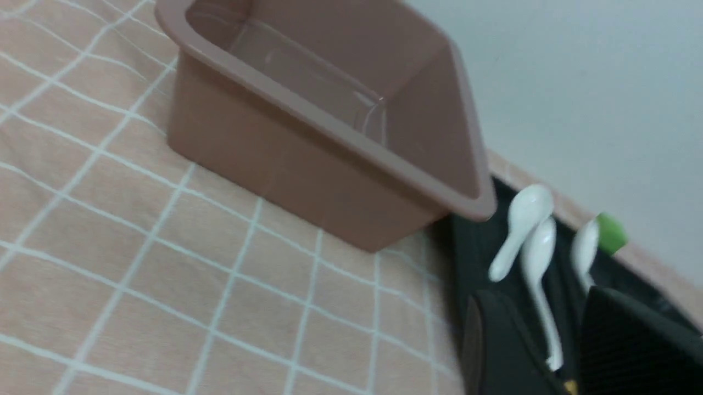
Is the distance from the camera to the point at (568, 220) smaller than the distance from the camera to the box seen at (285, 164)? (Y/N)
N.
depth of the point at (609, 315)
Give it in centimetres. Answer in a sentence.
That's 10.4 cm.
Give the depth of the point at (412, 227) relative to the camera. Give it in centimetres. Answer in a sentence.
The camera is 31.5 cm from the point at (412, 227).
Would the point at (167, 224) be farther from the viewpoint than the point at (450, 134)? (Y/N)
N.
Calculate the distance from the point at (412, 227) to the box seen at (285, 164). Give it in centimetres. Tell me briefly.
~8.9 cm
